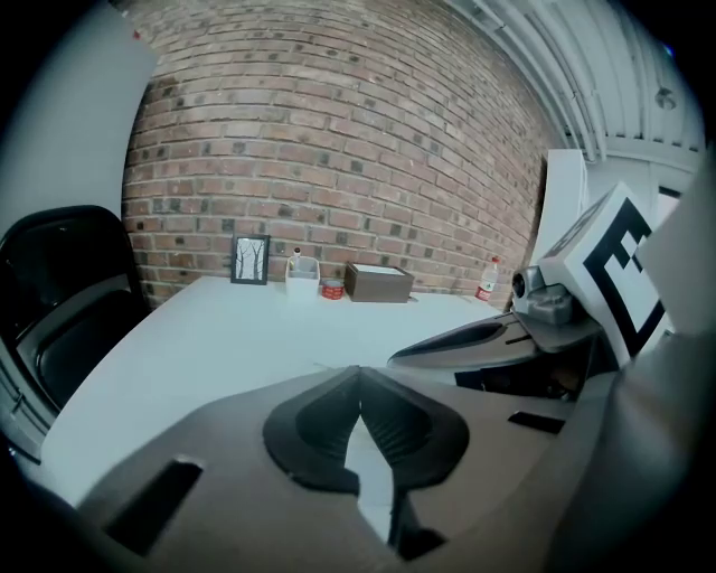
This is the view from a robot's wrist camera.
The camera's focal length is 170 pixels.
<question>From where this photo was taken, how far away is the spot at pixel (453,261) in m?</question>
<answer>0.724 m</answer>
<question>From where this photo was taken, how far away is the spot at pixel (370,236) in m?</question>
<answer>0.570 m</answer>
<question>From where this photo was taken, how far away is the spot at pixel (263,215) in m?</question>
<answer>0.445 m</answer>
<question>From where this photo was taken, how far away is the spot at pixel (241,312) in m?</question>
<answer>0.332 m</answer>
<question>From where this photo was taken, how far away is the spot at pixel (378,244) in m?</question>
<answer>0.589 m</answer>
